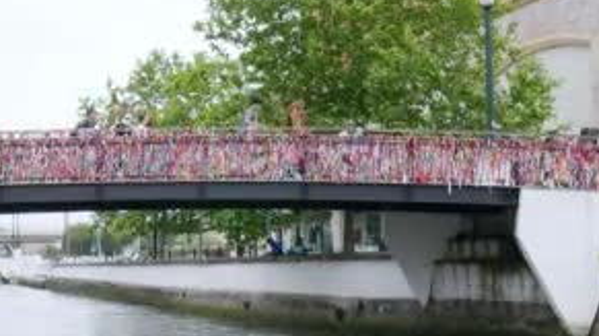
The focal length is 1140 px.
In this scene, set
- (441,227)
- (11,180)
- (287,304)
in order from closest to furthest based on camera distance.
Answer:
(11,180) < (441,227) < (287,304)

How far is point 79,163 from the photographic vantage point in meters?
28.3

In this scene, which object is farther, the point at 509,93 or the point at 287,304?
the point at 287,304

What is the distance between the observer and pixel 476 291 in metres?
33.6

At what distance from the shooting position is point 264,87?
40213 millimetres

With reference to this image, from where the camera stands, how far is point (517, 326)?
102 feet

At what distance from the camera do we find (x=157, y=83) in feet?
210

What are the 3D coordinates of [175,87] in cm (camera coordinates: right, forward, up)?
(-570, 5256, 371)

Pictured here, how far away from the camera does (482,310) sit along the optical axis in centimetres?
3301

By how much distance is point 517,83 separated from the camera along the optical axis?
3878 centimetres

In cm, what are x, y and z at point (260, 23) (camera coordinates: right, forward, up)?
(-138, 4003, 502)

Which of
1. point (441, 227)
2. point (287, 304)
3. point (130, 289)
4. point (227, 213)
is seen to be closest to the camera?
point (441, 227)

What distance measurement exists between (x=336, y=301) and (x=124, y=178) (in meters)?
16.4

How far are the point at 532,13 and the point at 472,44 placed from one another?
12.4 ft

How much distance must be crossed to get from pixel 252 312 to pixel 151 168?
79.2 ft

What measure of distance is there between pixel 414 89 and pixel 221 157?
35.2 feet

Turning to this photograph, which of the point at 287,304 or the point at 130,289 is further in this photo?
the point at 130,289

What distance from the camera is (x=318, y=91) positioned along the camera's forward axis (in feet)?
131

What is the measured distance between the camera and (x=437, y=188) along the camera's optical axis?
2946 centimetres

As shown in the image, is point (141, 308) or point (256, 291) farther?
point (141, 308)

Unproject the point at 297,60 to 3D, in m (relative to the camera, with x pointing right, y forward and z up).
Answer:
(-0.09, 39.55, 3.68)

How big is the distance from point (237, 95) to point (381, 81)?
662cm

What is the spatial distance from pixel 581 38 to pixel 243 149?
15.9 m
